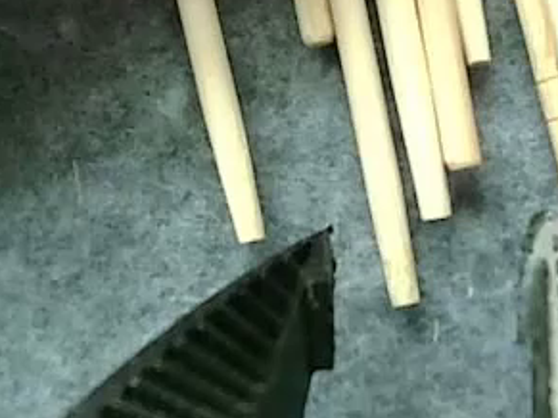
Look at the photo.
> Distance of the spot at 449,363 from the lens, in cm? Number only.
13.2
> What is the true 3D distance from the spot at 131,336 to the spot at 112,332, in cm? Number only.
0.3
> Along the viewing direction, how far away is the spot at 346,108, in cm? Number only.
13.4
